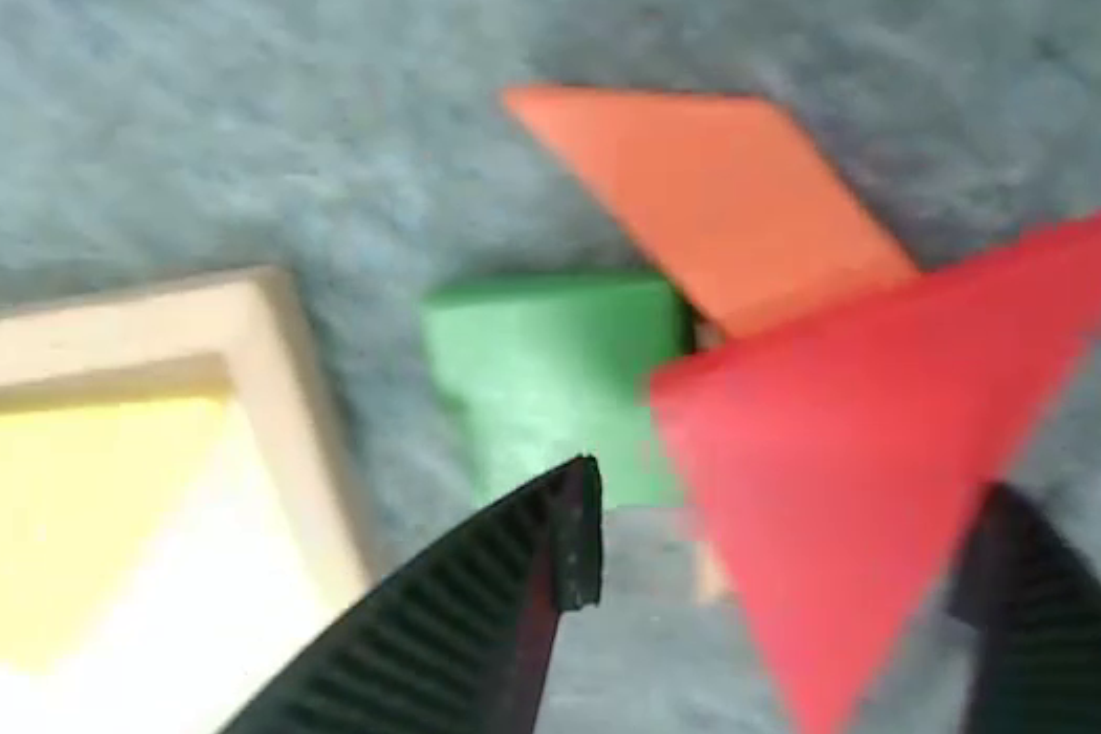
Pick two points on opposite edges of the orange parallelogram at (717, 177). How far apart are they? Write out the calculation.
Actual size ≈ 2.5 cm
Edges: (643, 248), (785, 114)
Apparent size = √((785 - 643)² + (248 - 114)²) = 195 px
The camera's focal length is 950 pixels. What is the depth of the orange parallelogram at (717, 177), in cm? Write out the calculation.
Distance from the camera = focal length · actual size / apparent size = 950 · 2.5 / 195 = 12.2 cm
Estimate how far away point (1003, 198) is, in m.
0.13
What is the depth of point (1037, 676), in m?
0.09
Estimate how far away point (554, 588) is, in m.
0.11
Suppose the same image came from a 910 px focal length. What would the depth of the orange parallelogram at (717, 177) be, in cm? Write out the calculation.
Distance from the camera = focal length · actual size / apparent size = 910 · 2.5 / 195 = 11.7 cm
